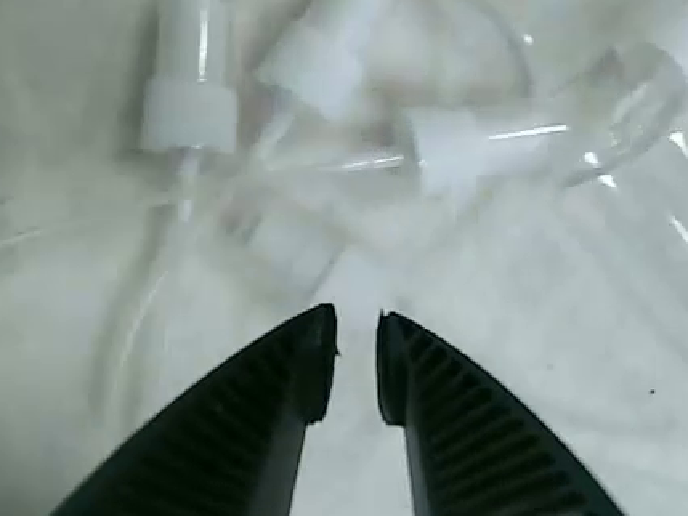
Work out how far the spot at pixel 145,406 is from the camera's viewpoint. Report lengths in inches. Round it. 8
Seen from the camera, which is farther off, the spot at pixel 302,372 or the spot at pixel 186,345? spot at pixel 186,345
Tell me the distance between the spot at pixel 236,329 and the spot at pixel 335,300. Report lengths in inches. Round it. 1
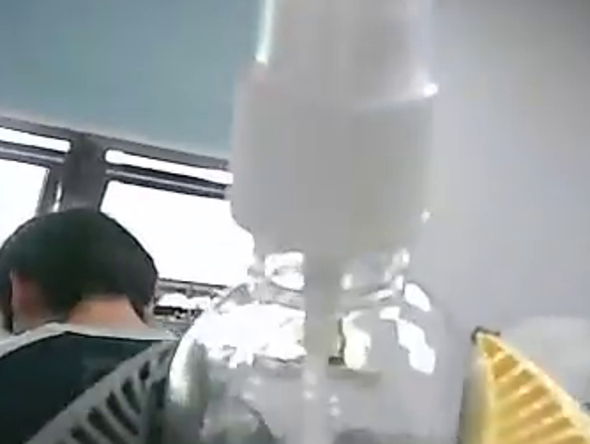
Work out how far the spot at pixel 486,243 is from the camera's viewpoint. Report lengths in inches. Round it. 107
Seen from the camera, which is farther off, the spot at pixel 154,142 or the spot at pixel 523,271? spot at pixel 523,271
Tell me the distance between the spot at pixel 486,243 and the spot at pixel 154,142. Report lengths in inches. Round it. 47
